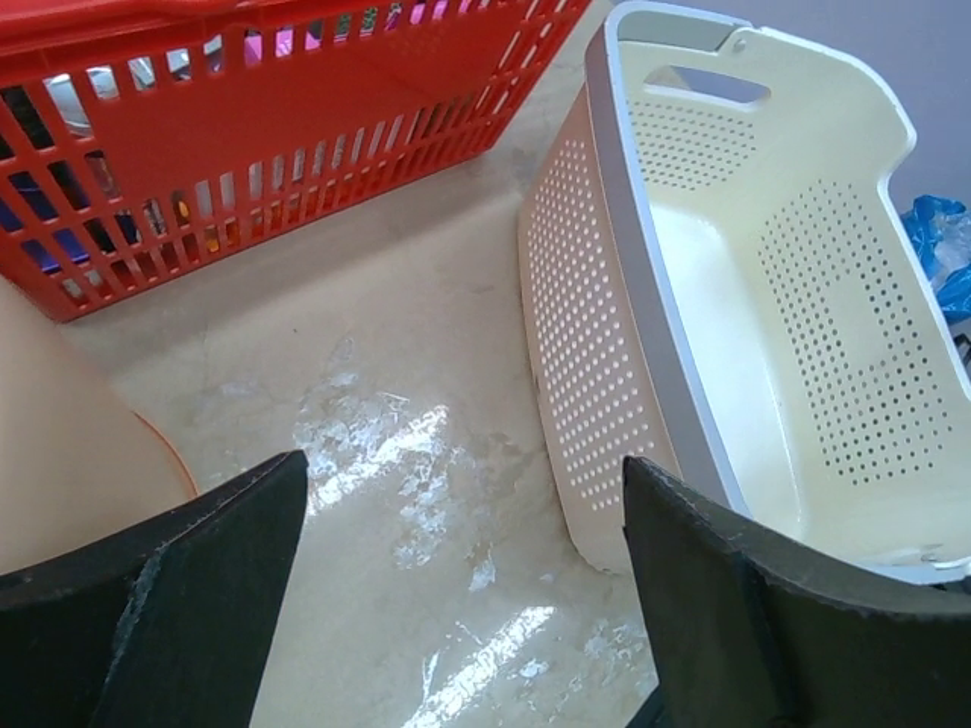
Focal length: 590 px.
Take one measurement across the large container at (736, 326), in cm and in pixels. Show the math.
Physical size ≈ 29.6 cm
Edges: (524, 291), (929, 291)
Size in pixels = 929 - 524 = 405 px
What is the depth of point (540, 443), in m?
0.46
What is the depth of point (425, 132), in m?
0.44
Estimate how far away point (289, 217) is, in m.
0.44
